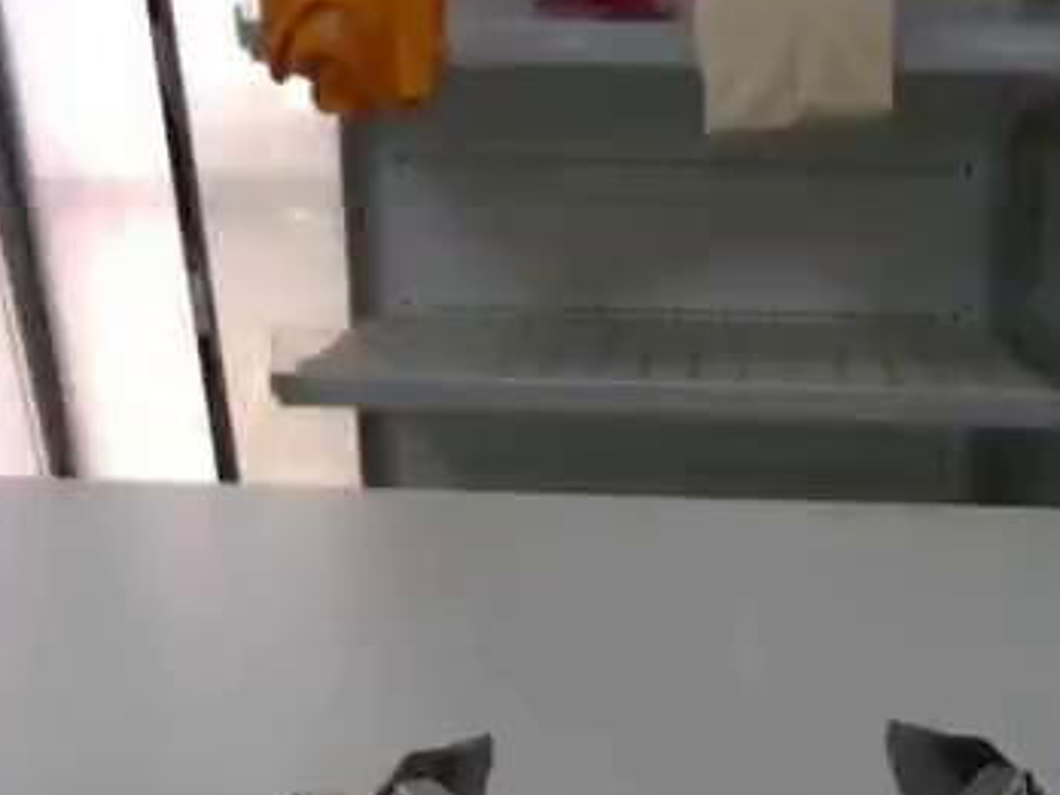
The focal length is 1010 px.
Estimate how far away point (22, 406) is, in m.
1.854
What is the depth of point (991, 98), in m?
1.334
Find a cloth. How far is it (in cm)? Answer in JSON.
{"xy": [351, 16], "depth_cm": 99.0}
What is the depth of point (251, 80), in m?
1.582
